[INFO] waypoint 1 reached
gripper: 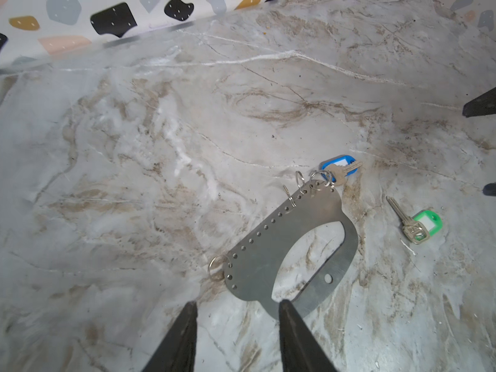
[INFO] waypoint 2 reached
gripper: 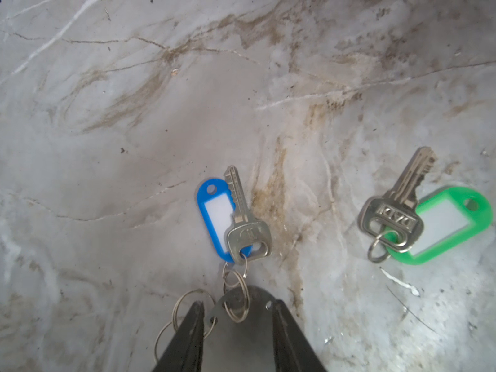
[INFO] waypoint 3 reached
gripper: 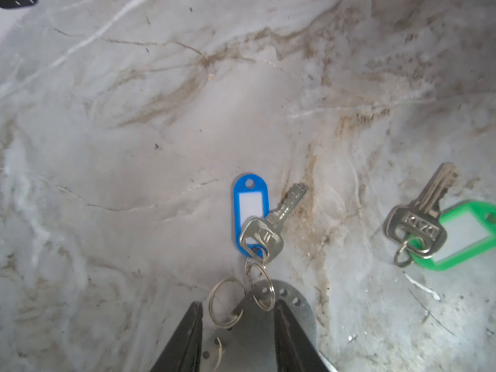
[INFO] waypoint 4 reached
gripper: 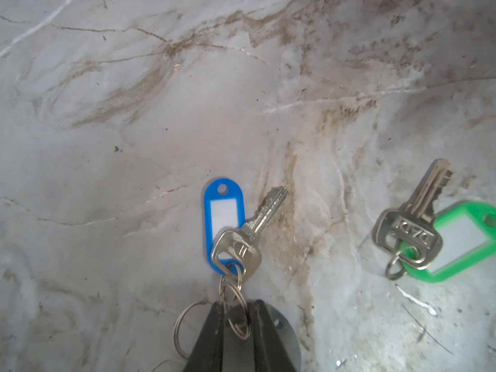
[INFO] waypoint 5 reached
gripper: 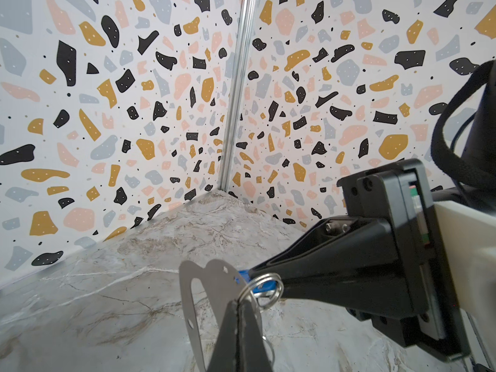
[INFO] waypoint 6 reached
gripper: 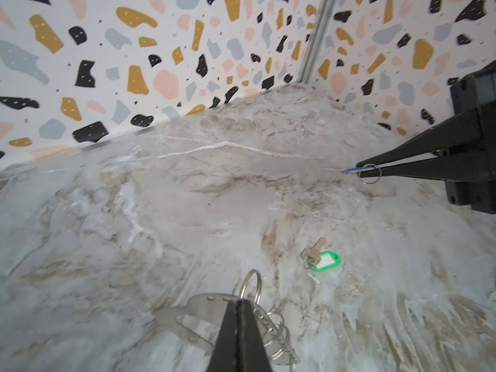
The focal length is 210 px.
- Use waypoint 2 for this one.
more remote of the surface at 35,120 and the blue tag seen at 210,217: The surface at 35,120.
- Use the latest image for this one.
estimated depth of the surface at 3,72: 11 in.
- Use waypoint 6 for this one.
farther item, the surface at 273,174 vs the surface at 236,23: The surface at 236,23.
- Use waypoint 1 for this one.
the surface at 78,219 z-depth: 7 in.
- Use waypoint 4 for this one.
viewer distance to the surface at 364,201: 4 in.
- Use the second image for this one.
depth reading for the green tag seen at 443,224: 4 in.
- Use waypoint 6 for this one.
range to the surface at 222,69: 21 in.
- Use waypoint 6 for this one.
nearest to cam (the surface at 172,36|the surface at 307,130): The surface at 172,36.
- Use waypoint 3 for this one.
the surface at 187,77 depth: 6 in.
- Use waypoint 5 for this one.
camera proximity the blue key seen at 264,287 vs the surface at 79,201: The blue key seen at 264,287.
